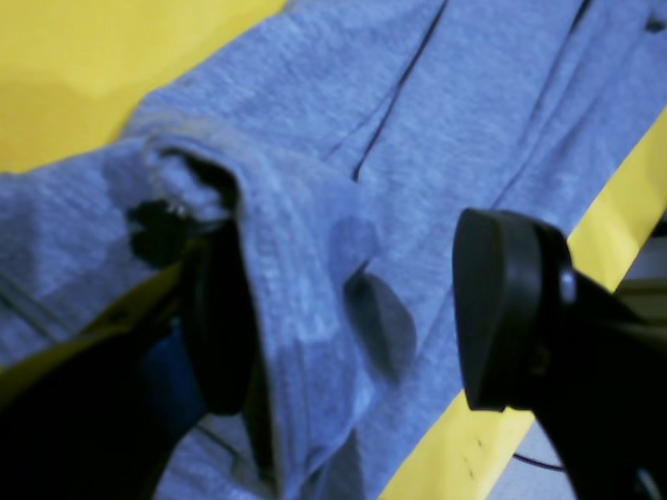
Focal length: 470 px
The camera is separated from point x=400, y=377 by 18.6 cm.
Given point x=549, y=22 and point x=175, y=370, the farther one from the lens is point x=549, y=22.
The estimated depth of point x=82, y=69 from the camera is 16.7 cm.
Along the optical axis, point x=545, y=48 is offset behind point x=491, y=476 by 4.0 cm.
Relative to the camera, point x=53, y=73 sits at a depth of 16.3 cm.
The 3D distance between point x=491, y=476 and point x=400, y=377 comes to 7.9 cm.
